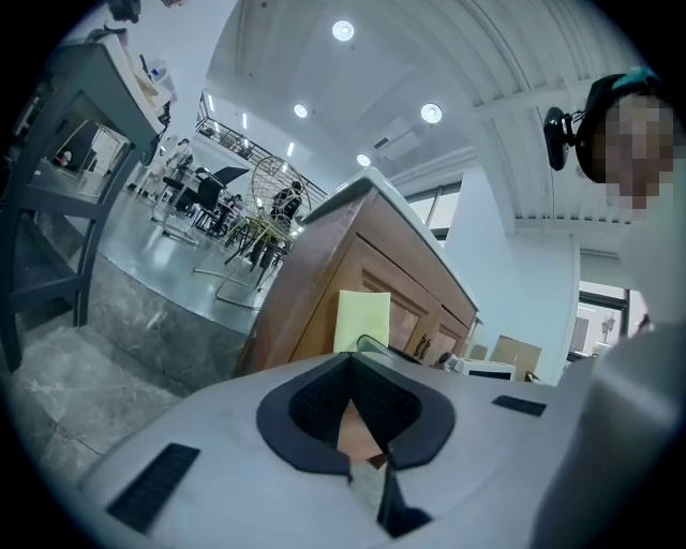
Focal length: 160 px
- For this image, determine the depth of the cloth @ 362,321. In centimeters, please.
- 21 centimeters
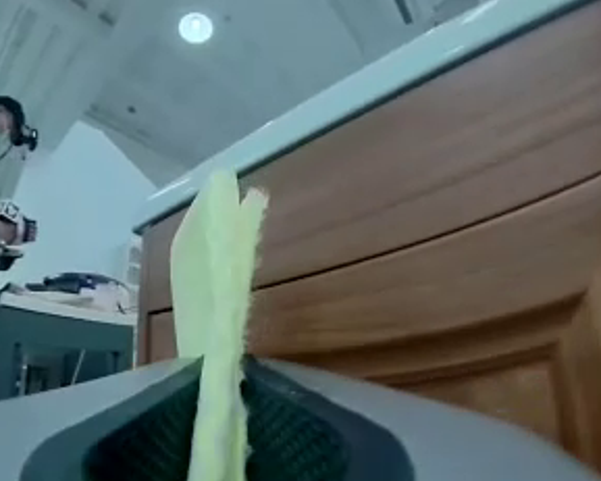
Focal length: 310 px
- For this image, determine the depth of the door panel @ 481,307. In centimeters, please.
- 11 centimeters
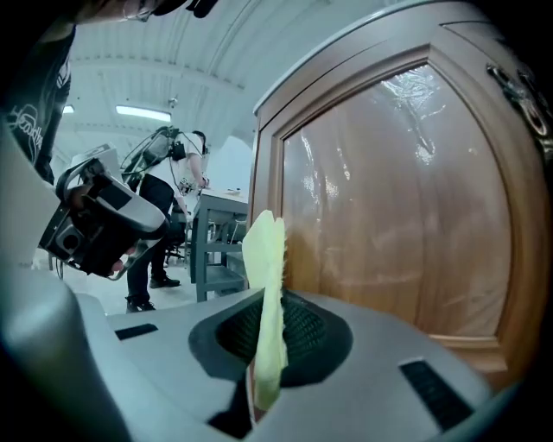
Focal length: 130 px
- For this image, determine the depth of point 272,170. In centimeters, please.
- 15 centimeters
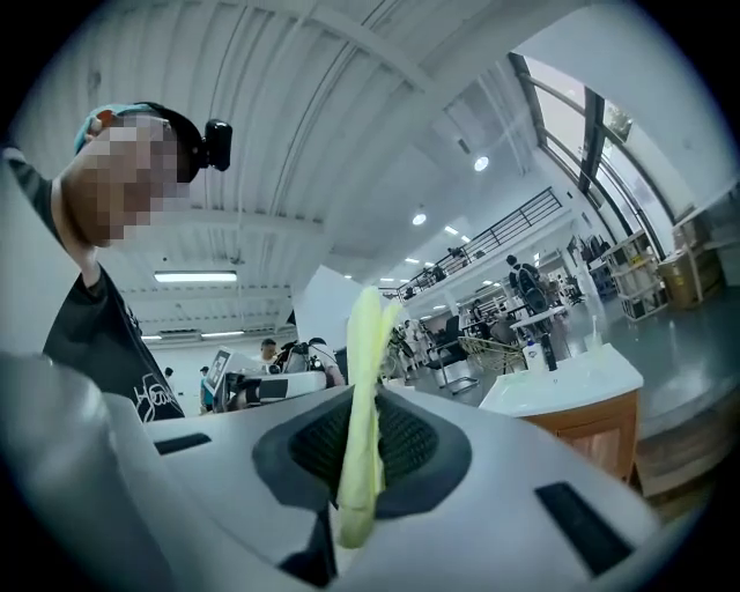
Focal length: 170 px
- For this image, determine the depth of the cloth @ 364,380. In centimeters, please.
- 9 centimeters
